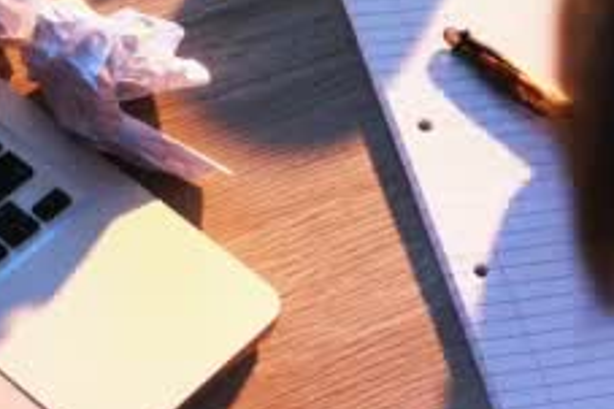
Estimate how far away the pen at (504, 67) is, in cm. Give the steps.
Opposite edges: (442, 31), (560, 115)
Real span across the view ≈ 7.3 cm
Apparent span = sqrt((560 - 442)^2 + (115 - 31)^2) = 145 px
Focal length ≈ 1850 px
Depth = focal length * real span / apparent span = 1850 * 7.3 / 145 = 93.1 cm
